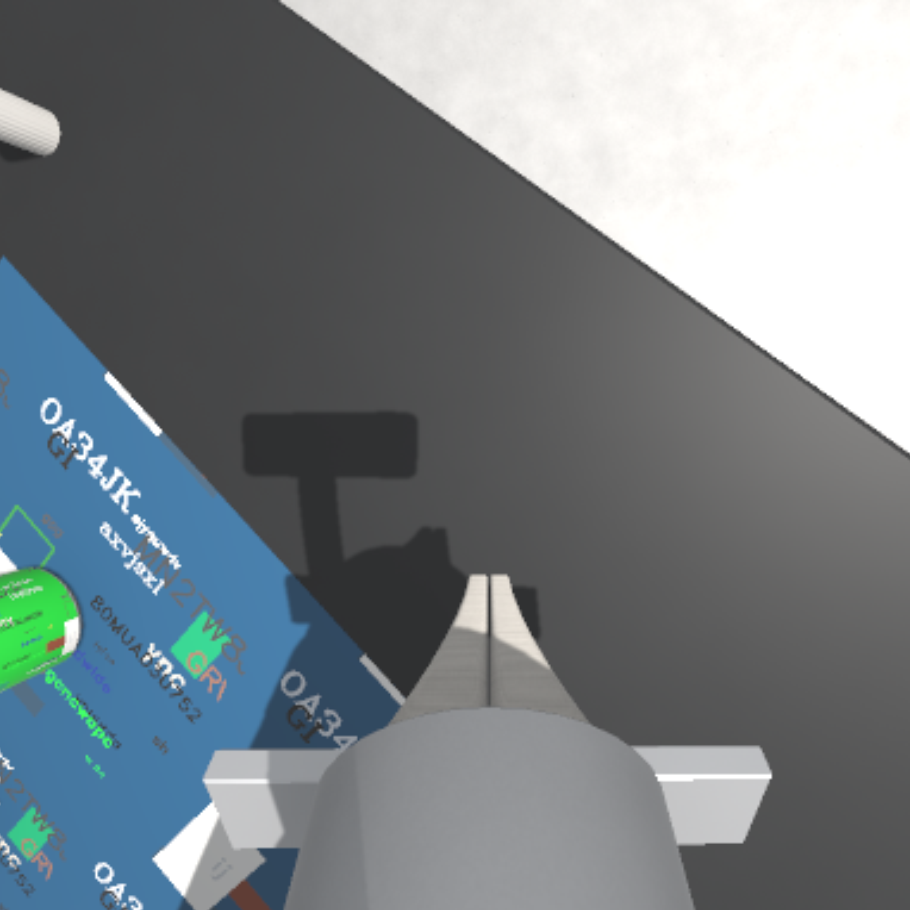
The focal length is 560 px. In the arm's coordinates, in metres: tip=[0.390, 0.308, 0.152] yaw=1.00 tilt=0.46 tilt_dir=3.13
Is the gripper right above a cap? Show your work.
Cap: at (5, 115)
Where the gripper would land: (542, 522)
Error right in the picture ≈ -0.225 m
Error up in the picture ≈ 0.168 m
Picture right, in the arm's axes = (cos(yaw), sin(yaw)) = (cos(1.00), sin(1.00)) = (0.540, 0.841)
Picture up, in the arm's axes = (-sin(yaw), cos(yaw)) = (-0.841, 0.540)
Move = error right × picture right + error up × picture up = -0.225 × (0.540, 0.841) + 0.168 × (-0.841, 0.540) = (-0.263, -0.099) m
Goal = tip + move = (0.390, 0.308) + (-0.263, -0.099) = (0.127, 0.209) m
Length of the move = √((-0.263)² + (-0.099)²) = 0.281 m
Lined up (within 0.02 m)? 0.281 ≥ 0.02, so no
